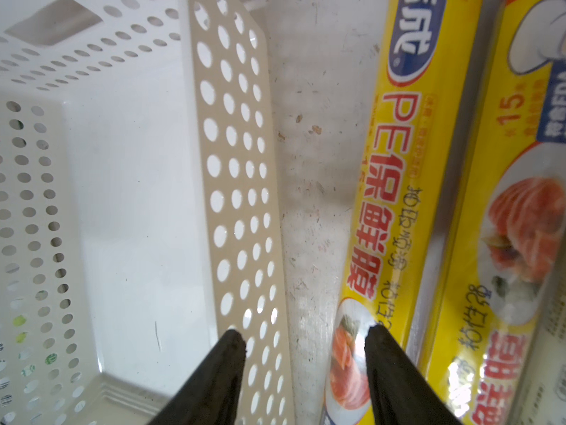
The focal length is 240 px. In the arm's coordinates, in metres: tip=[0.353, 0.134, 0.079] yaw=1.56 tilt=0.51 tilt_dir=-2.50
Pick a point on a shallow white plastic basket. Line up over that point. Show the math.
Shallow white plastic basket: at (119, 232)
Spot straight below the gripper: (333, 282)
Offset right in the image ≈ -0.206 m
Offset up in the image ≈ 0.019 m
Image right, in the arm's axes = (cos(yaw), sin(yaw)) = (cos(1.56), sin(1.56)) = (0.011, 1.000)
Image up, in the arm's axes = (-sin(yaw), cos(yaw)) = (-1.000, 0.011)
Move = offset right × image right + offset up × image up = -0.206 × (0.011, 1.000) + 0.019 × (-1.000, 0.011) = (-0.021, -0.206) m
New position = tip + move = (0.353, 0.134) + (-0.021, -0.206) = (0.332, -0.072) m
Length of the move = √((-0.021)² + (-0.206)²) = 0.207 m
Already lined up (within 0.02 m)? 0.207 ≥ 0.02, so no
